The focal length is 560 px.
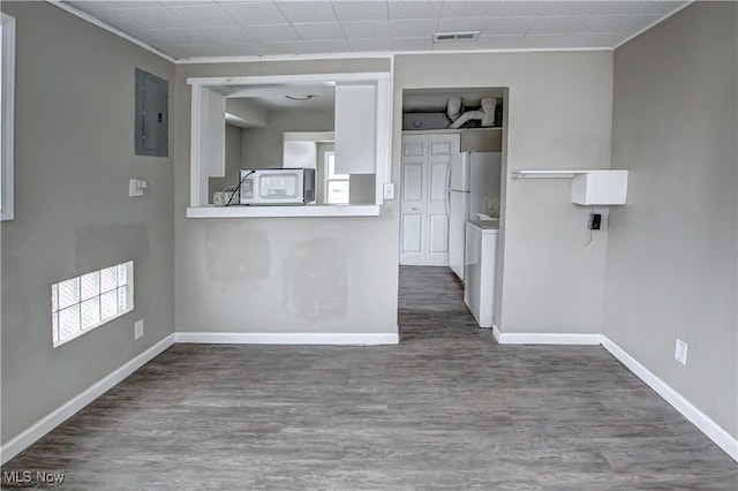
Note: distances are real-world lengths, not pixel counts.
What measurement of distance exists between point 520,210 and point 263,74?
7.24 feet

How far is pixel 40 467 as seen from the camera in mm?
2443

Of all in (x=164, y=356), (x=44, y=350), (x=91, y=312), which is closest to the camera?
(x=44, y=350)

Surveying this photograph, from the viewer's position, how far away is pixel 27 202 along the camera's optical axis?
2.63 meters

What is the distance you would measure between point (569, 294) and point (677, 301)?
118cm

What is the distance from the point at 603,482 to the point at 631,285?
176 cm

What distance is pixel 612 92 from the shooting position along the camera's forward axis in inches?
161

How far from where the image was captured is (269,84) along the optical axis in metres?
4.32

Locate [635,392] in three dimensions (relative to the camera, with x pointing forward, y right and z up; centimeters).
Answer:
(335, 159, -88)

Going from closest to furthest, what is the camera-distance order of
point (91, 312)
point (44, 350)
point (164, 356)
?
point (44, 350)
point (91, 312)
point (164, 356)

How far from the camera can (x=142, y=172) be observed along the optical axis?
378 centimetres

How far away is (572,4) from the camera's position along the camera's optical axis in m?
3.05

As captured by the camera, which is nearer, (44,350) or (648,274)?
(44,350)

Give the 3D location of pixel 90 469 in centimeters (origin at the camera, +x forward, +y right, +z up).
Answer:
(243, -121, -97)

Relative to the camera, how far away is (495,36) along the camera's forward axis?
371 centimetres

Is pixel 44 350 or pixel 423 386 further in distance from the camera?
pixel 423 386

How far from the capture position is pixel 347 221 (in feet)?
14.2

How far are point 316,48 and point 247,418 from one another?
8.42 feet

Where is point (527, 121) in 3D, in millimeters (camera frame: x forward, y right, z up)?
(4184, 1181, 923)

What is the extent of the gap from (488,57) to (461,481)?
3.03 m

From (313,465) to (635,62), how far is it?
3.21 metres

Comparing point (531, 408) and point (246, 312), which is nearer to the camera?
point (531, 408)

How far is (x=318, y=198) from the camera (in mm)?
9555
